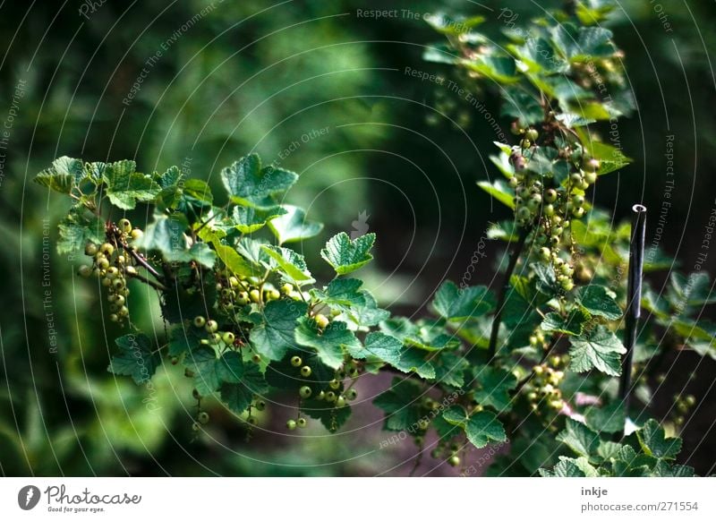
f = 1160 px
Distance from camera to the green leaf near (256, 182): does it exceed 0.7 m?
yes
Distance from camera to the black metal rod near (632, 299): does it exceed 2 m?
no
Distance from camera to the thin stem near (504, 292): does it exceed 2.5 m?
no
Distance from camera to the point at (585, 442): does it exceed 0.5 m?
yes
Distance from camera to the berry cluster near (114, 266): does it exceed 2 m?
no
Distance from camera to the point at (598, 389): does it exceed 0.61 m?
yes
